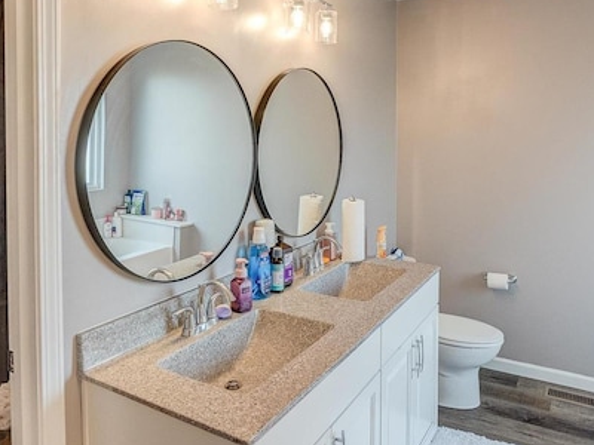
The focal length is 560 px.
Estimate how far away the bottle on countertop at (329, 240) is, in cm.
267.3
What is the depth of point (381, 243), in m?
2.972
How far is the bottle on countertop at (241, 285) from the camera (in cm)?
189.7
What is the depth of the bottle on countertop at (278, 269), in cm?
215.0
